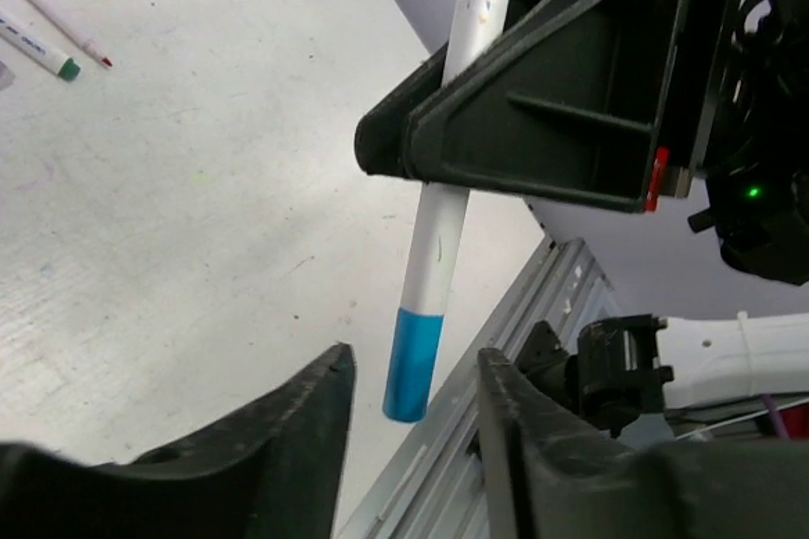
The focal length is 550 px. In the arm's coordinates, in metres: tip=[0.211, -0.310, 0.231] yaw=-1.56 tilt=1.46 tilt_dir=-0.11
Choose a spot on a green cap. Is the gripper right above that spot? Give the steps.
Green cap: pixel (69, 71)
Going straight down, the gripper lands at: (413, 358)
Offset right in the image ≈ -0.099 m
Offset up in the image ≈ 0.220 m
Image right, in the arm's axes = (cos(yaw), sin(yaw)) = (cos(-1.56), sin(-1.56)) = (0.011, -1.000)
Image up, in the arm's axes = (-sin(yaw), cos(yaw)) = (1.000, 0.011)
Move = offset right × image right + offset up × image up = -0.099 × (0.011, -1.000) + 0.220 × (1.000, 0.011) = (0.219, 0.101) m
New position = tip + move = (0.211, -0.310) + (0.219, 0.101) = (0.430, -0.209) m
Length of the move = √(0.219² + 0.101²) = 0.241 m
Lined up (within 0.02 m)? 0.241 ≥ 0.02, so no
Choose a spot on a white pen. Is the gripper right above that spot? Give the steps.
White pen: pixel (85, 39)
Going straight down, the gripper lands at: (413, 358)
Offset right in the image ≈ -0.099 m
Offset up in the image ≈ 0.254 m
Image right, in the arm's axes = (cos(yaw), sin(yaw)) = (cos(-1.56), sin(-1.56)) = (0.011, -1.000)
Image up, in the arm's axes = (-sin(yaw), cos(yaw)) = (1.000, 0.011)
Move = offset right × image right + offset up × image up = -0.099 × (0.011, -1.000) + 0.254 × (1.000, 0.011) = (0.253, 0.102) m
New position = tip + move = (0.211, -0.310) + (0.253, 0.102) = (0.464, -0.208) m
Length of the move = √(0.253² + 0.102²) = 0.273 m
Lined up (within 0.02 m)? 0.273 ≥ 0.02, so no
